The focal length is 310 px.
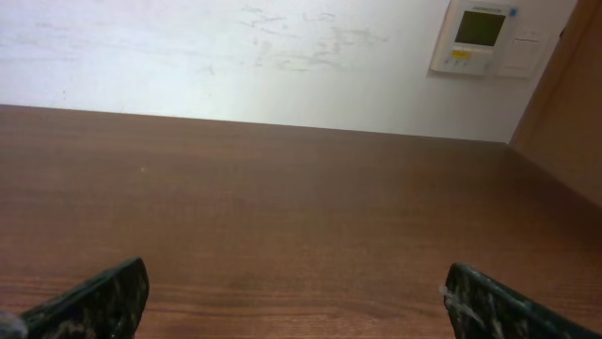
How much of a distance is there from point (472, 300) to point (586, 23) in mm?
746

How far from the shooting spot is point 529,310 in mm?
65

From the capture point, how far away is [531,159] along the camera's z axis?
62.5cm

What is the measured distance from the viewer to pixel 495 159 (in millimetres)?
604

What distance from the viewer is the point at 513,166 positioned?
58.8cm

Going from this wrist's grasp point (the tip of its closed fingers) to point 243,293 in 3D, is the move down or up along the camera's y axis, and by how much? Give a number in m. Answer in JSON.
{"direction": "down", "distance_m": 0.080}

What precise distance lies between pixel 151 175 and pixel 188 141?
0.11 meters

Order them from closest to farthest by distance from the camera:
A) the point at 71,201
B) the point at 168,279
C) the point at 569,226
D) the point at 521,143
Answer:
the point at 168,279, the point at 71,201, the point at 569,226, the point at 521,143

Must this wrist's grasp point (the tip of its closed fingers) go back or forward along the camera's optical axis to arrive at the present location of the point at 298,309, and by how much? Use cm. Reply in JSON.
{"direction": "forward", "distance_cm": 17.7}

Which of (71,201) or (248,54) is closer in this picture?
(71,201)

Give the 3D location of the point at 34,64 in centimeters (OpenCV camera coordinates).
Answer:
(-46.4, -18.2, 53.1)

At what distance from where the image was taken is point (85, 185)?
38.8 cm

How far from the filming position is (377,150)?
0.58 metres

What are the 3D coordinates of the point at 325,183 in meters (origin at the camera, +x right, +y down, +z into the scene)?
(0.041, 0.022, 0.458)

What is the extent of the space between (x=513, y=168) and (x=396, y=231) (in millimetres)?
364

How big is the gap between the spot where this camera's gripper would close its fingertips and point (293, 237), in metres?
0.26

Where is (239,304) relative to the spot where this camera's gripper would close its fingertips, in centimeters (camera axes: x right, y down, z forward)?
(-5.2, 8.6, 17.4)

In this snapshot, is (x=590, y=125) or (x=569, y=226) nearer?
(x=569, y=226)

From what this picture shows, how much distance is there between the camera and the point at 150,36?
0.52m

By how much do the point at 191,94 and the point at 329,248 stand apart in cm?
40.8

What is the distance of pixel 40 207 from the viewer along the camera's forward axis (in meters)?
0.34

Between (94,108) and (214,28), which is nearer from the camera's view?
(214,28)

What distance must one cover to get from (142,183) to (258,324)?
10.07 inches

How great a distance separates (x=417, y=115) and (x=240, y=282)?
51.6 centimetres

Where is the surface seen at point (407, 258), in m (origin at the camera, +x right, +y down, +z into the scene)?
(0.123, 0.101, 0.343)

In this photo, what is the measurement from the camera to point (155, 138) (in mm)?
514

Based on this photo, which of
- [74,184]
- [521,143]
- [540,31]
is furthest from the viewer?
[521,143]
